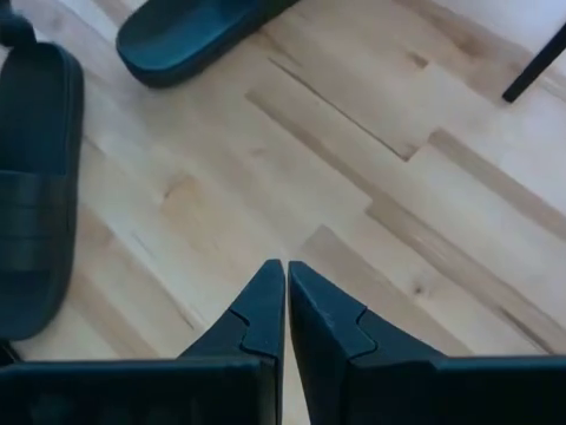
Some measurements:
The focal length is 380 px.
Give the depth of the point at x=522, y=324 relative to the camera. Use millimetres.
around 302 mm
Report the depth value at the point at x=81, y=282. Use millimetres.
around 332 mm
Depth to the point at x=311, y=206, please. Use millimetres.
around 336 mm
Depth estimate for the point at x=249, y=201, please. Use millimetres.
around 341 mm
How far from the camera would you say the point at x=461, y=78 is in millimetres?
around 350 mm
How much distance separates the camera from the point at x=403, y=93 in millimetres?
around 352 mm
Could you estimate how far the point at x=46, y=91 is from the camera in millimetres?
around 353 mm
